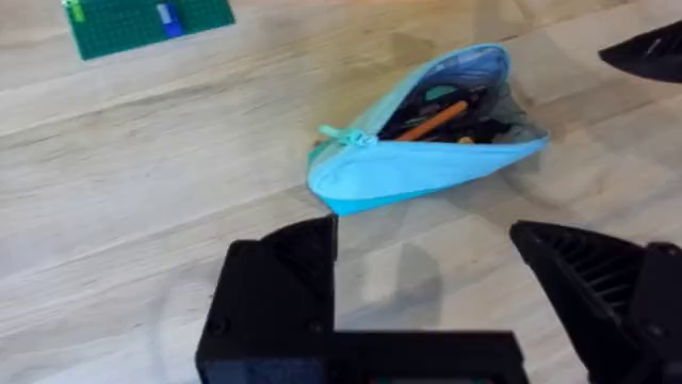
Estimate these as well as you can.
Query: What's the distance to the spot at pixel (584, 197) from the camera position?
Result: 17.5 inches
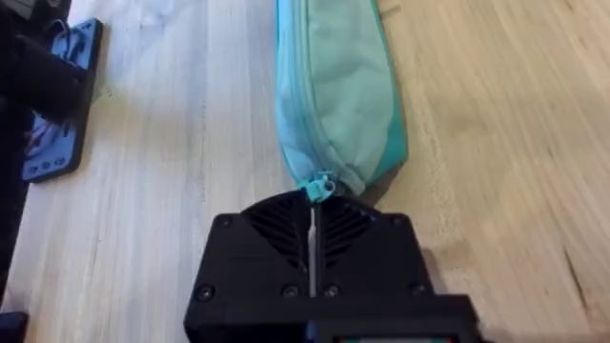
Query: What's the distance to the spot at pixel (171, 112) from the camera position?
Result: 12.9 inches
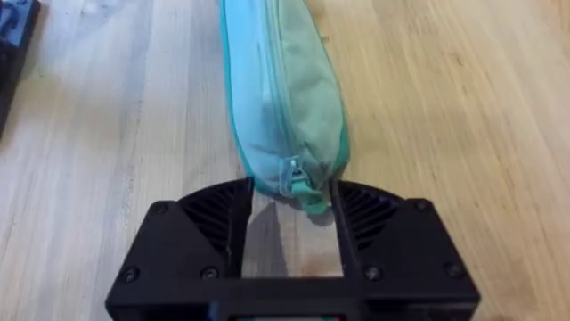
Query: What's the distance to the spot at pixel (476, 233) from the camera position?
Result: 8.5 inches
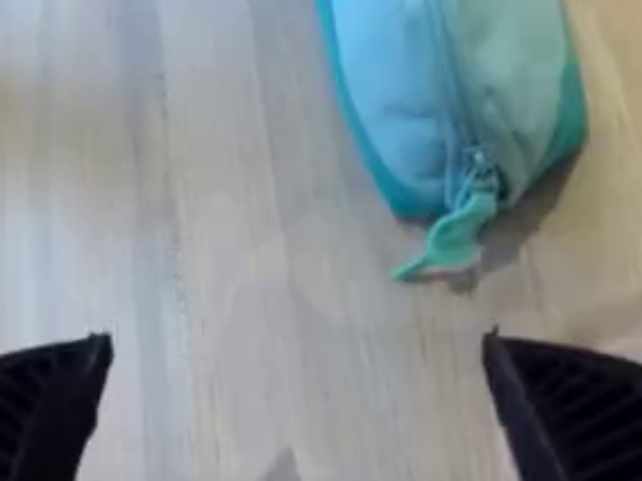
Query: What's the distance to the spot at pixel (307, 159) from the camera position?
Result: 13.5 inches
